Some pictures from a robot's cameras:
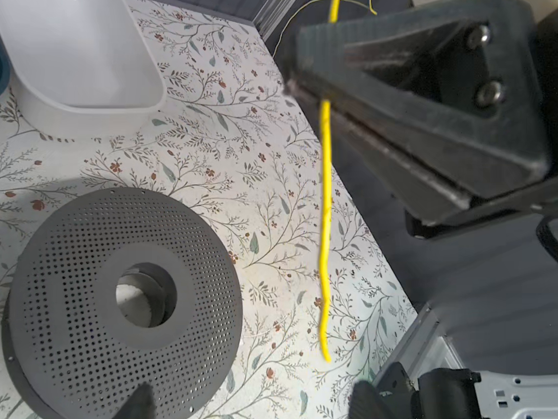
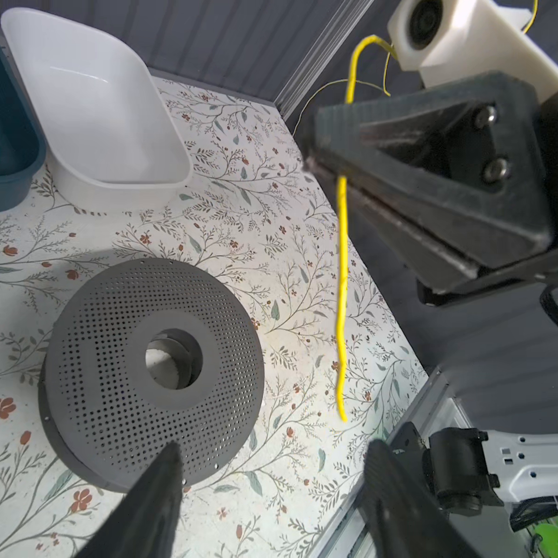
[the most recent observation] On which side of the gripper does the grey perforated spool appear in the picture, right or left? Left.
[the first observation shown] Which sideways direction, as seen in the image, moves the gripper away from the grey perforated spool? Right.
